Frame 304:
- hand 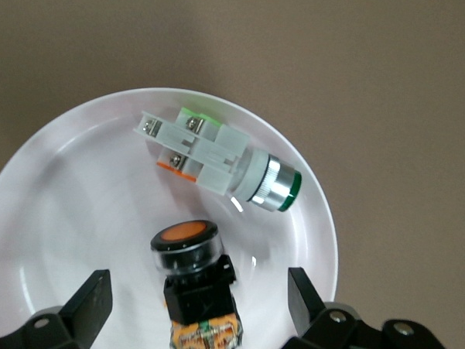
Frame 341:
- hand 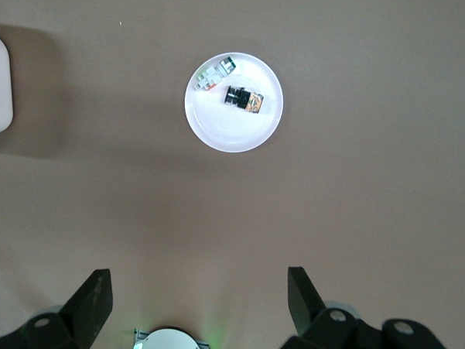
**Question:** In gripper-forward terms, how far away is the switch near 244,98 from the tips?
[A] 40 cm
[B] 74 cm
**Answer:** [A] 40 cm

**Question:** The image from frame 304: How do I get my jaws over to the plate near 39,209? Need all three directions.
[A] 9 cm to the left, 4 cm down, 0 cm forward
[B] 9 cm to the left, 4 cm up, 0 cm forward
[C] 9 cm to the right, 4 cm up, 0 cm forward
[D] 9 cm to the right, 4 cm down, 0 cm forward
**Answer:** [B] 9 cm to the left, 4 cm up, 0 cm forward

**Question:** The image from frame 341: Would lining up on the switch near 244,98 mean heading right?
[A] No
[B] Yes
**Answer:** [B] Yes

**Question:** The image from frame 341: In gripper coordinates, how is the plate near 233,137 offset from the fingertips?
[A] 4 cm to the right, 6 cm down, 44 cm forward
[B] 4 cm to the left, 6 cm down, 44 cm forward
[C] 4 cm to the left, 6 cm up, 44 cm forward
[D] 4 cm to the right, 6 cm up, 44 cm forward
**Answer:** [D] 4 cm to the right, 6 cm up, 44 cm forward

